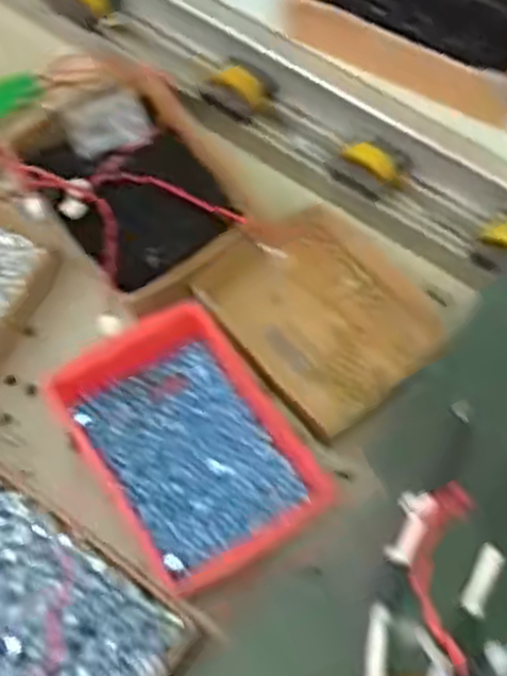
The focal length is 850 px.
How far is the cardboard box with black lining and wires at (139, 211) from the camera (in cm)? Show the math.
Opposite edges: (62, 74), (205, 261)
Actual span: about 20.9 cm
Span in pixels = sqrt((205 - 62)^2 + (261 - 74)^2) = 235 px
Depth = focal length * actual span / span in pixels = 850 * 20.9 / 235 = 75.6 cm
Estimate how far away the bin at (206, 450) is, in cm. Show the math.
Opposite edges: (119, 333), (261, 557)
Actual span: about 20.1 cm
Span in pixels = sqrt((261 - 119)^2 + (557 - 333)^2) = 265 px
Depth = focal length * actual span / span in pixels = 850 * 20.1 / 265 = 64.5 cm
